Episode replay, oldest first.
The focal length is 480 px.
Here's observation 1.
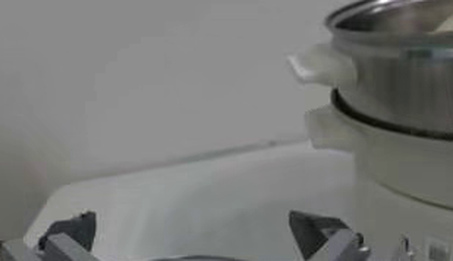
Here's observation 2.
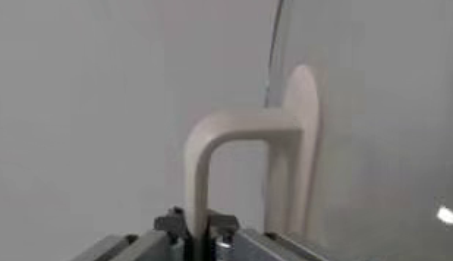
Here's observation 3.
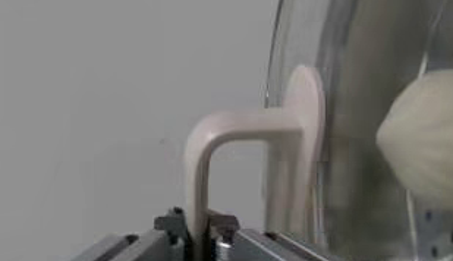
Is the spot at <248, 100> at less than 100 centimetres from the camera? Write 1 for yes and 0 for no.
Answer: 1
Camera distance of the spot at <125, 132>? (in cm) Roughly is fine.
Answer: 49
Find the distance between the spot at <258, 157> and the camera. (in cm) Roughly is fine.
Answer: 52
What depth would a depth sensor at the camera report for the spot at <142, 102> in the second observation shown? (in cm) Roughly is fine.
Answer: 62
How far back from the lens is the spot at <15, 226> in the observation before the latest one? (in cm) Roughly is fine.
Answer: 70
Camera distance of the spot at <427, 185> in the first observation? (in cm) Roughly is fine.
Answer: 37
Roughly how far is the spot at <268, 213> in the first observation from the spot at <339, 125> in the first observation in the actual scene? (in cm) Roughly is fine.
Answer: 19
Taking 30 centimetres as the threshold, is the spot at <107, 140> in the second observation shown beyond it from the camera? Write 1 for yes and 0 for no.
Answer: 1
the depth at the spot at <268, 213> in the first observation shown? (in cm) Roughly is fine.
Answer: 58
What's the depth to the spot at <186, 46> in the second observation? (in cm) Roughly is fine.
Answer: 59
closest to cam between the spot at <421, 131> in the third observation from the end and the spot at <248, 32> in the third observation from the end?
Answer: spot at <421, 131> in the third observation from the end
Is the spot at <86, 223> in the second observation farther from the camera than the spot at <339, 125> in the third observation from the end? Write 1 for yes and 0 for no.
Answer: 1
